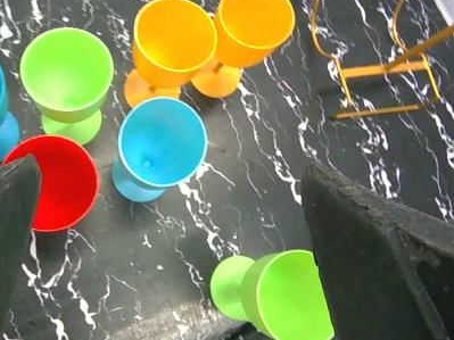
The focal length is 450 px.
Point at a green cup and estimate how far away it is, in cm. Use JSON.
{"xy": [274, 292], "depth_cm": 44.3}
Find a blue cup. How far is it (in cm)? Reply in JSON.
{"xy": [163, 137], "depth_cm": 48.5}
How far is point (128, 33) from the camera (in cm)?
61.7
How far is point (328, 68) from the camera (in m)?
0.664
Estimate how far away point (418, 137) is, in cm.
66.0
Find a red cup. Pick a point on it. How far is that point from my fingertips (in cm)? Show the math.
Where the fingertips would meet: at (168, 171), depth: about 14.9 cm
Red cup: at (69, 184), depth: about 43.7 cm
Ahead = object depth - fingertip depth = 43.7 - 14.9 = 28.8 cm
Right of the fingertips: about -10.0 cm
Down from the fingertips: about 5.0 cm
Distance = sqrt(ahead^2 + right^2 + down^2) = sqrt(28.8^2 + (-10.0)^2 + 5.0^2) = 30.9 cm
